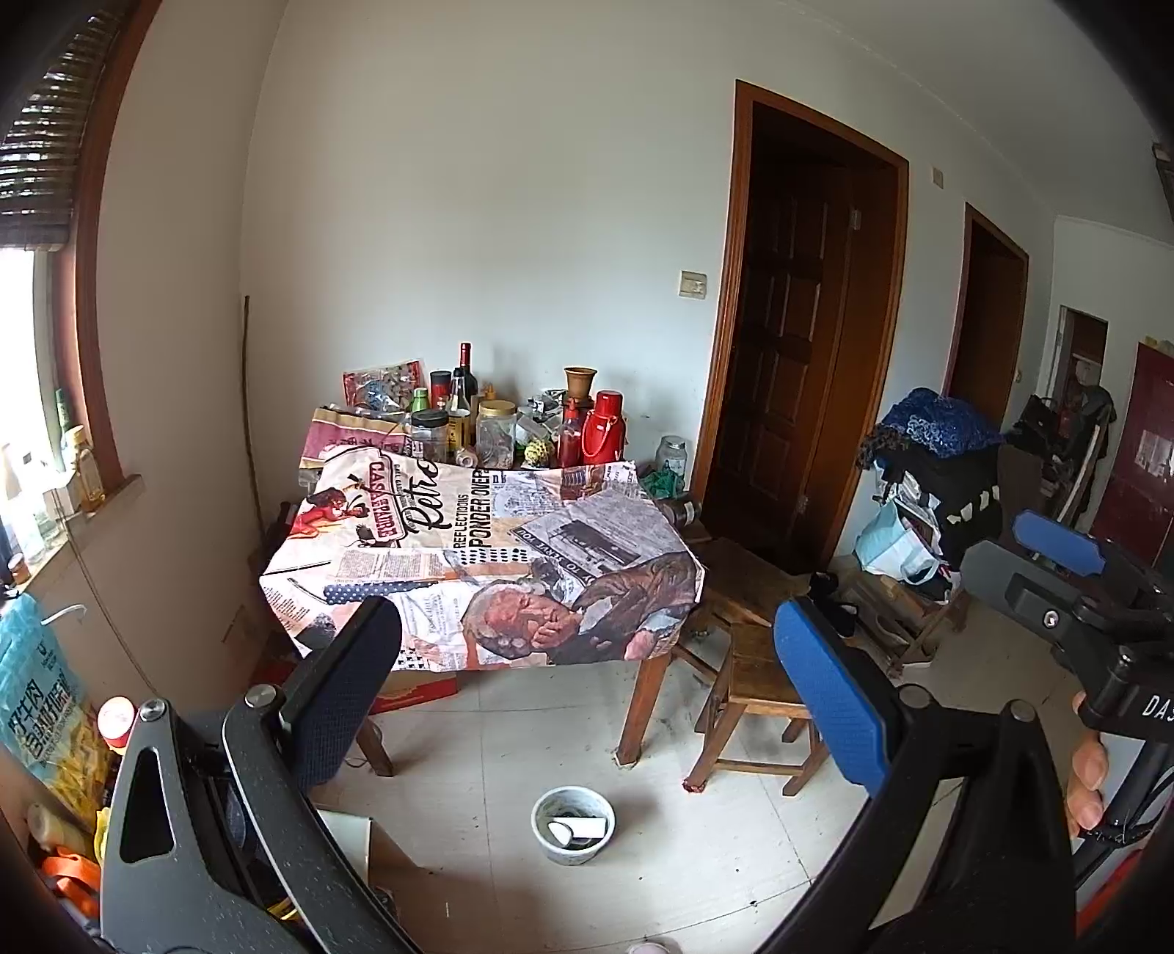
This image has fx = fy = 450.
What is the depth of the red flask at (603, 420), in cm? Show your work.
Physical size ≈ 16.9 cm
Edge pixels: (603, 390), (603, 462)
Size in pixels = 462 - 390 = 72 px
Distance = focal length × physical size / size in pixels = 450 × 16.9 / 72 = 105.6 cm
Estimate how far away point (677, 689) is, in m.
1.323
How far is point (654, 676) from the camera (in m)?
0.877
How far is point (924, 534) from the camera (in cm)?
124.5
